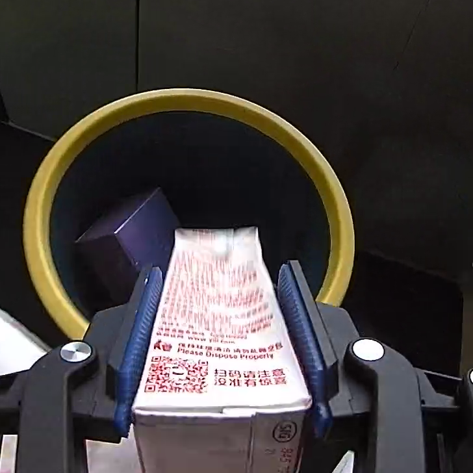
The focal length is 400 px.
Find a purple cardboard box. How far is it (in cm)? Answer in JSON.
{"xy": [133, 236], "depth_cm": 31.2}
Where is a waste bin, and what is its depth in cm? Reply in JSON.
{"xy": [227, 163], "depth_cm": 36.6}
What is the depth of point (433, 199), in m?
0.714
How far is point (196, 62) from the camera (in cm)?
64.8
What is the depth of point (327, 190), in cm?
30.0
